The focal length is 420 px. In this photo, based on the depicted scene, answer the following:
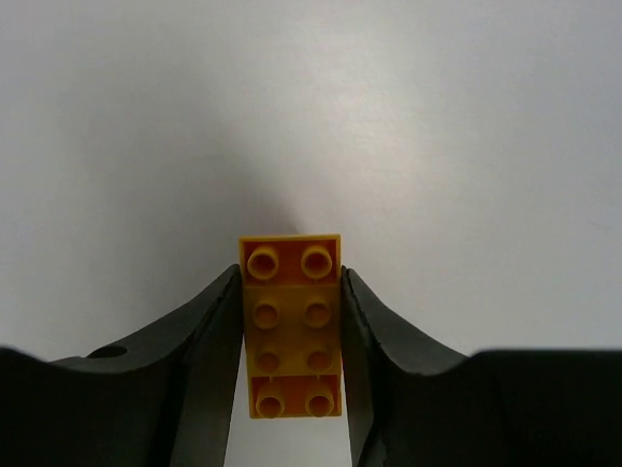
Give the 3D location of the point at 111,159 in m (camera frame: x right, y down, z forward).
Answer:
(-0.090, -0.033, 0.190)

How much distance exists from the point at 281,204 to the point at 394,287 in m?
0.069

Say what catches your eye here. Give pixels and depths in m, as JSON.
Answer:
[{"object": "orange brick", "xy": [290, 326], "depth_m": 0.140}]

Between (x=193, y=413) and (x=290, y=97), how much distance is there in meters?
0.145

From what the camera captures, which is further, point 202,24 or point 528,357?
point 202,24

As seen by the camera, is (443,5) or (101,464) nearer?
(101,464)

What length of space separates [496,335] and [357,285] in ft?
0.422

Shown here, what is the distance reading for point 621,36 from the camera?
189mm

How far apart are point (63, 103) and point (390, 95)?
5.72 inches

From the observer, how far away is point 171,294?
0.204 metres

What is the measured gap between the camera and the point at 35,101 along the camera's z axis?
0.183m

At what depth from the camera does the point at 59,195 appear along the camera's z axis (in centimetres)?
19.1

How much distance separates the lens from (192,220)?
197 millimetres

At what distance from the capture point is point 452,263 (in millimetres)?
208

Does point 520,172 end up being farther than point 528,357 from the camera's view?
Yes

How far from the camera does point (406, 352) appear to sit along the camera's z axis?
0.252ft

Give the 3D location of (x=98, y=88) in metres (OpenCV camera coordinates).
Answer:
(-0.093, -0.063, 0.183)

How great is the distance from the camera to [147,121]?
187mm
